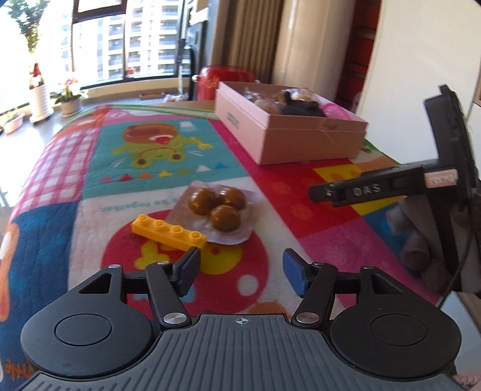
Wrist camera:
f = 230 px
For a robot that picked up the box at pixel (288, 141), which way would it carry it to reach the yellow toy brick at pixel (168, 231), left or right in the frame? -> left
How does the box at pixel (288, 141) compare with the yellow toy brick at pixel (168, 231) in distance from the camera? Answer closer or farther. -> farther
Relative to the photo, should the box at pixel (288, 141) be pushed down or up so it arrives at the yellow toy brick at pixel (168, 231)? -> down
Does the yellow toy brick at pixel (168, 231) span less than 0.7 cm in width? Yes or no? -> no
